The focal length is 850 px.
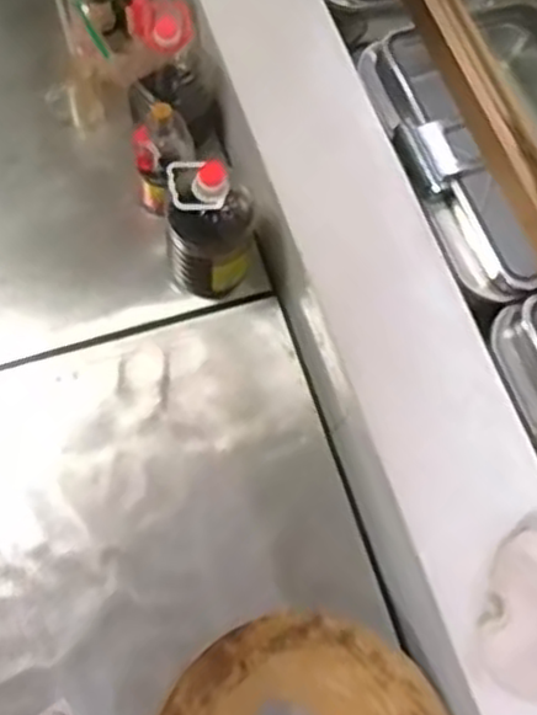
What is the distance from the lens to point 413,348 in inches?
58.64

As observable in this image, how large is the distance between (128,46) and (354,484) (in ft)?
3.452

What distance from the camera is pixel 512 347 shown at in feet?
4.992

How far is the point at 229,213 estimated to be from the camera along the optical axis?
1468mm

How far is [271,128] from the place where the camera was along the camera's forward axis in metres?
1.615

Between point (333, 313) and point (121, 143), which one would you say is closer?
point (333, 313)

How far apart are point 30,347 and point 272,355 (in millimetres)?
461

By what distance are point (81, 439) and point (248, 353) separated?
343 mm

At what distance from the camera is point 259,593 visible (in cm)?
162.0

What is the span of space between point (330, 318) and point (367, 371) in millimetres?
119

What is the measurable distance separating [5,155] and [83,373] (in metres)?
0.535

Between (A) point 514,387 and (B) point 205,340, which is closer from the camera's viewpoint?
(A) point 514,387

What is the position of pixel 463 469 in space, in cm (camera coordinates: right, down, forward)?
(30.4, 16.7, 140.8)

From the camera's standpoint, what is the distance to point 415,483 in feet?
4.717

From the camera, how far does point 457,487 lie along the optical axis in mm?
1402

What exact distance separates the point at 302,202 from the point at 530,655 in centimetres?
81.5

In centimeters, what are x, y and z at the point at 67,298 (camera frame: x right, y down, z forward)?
(-39.8, -11.9, 166.1)

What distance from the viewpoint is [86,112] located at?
174.9 cm

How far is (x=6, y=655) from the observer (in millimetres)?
1482

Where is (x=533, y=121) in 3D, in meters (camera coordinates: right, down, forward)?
(0.564, -0.507, 1.801)
